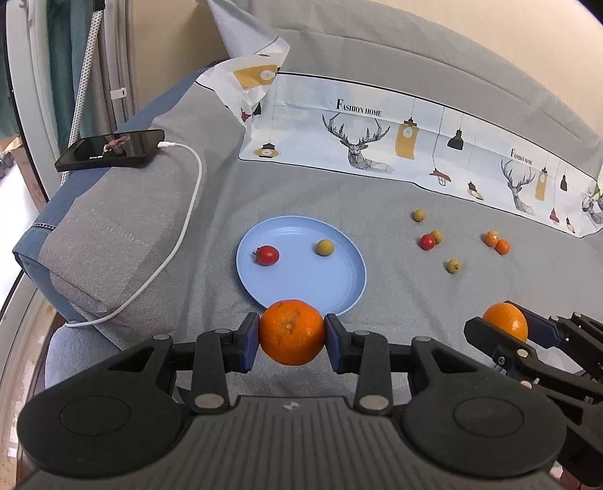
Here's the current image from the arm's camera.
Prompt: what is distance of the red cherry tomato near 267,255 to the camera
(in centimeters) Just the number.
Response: 41.3

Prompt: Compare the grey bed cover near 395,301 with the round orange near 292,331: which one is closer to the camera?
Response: round orange

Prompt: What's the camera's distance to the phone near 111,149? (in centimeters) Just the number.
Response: 28.9

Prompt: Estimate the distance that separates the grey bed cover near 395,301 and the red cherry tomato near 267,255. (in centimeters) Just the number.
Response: 21.7

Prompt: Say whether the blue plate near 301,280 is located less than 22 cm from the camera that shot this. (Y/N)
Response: N

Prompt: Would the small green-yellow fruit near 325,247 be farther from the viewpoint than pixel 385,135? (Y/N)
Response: N

